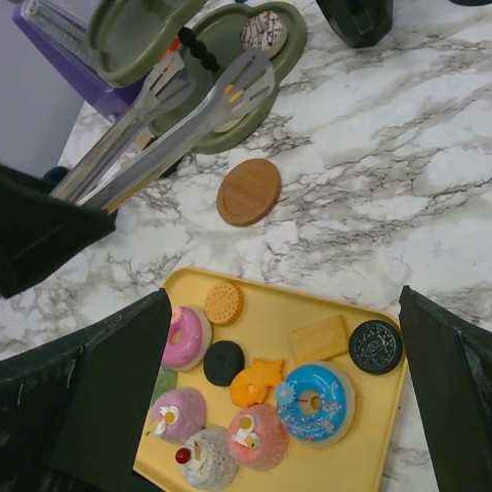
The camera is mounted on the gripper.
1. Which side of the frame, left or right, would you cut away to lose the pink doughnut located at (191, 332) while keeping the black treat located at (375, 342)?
left
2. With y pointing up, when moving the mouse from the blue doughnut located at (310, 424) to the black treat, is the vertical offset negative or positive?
positive
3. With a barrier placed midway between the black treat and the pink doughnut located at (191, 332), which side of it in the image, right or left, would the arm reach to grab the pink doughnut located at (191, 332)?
left
